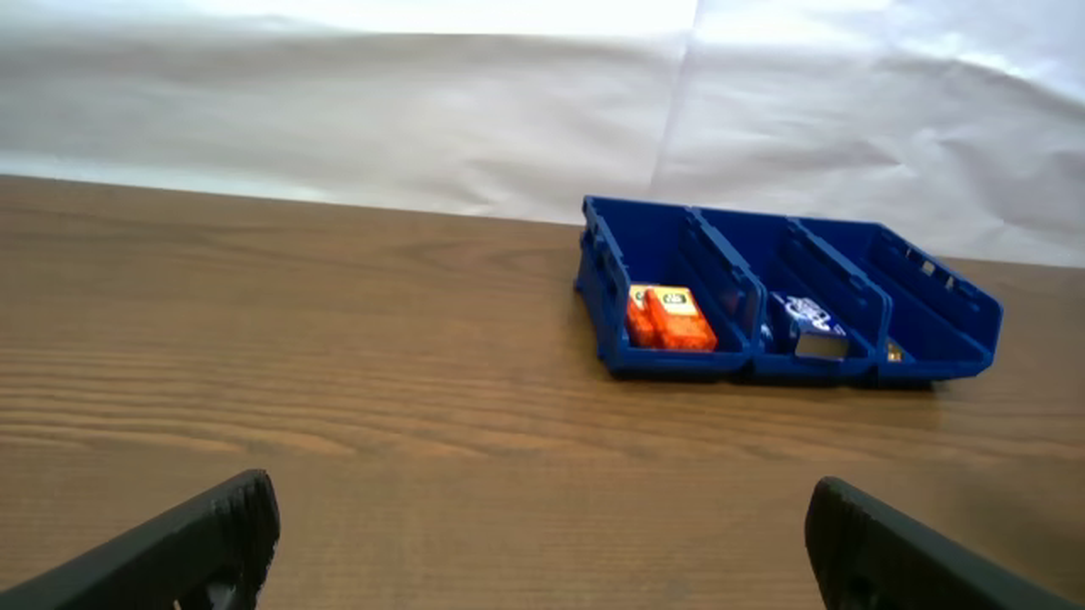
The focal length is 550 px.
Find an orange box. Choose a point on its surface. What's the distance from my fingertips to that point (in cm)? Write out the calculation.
Where the fingertips would meet: at (531, 509), depth ≈ 9.6 cm
Orange box: at (684, 331), depth ≈ 38.5 cm
Ahead = object depth - fingertip depth = 38.5 - 9.6 = 28.9 cm
Right of the fingertips ≈ 10.7 cm
Down from the fingertips ≈ -1.8 cm
Straight-line distance = sqrt(ahead^2 + right^2 + down^2) = sqrt(28.9^2 + 10.7^2 + (-1.8)^2) = 30.9 cm
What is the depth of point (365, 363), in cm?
37.3
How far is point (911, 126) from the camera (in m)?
0.57
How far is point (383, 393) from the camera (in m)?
0.35
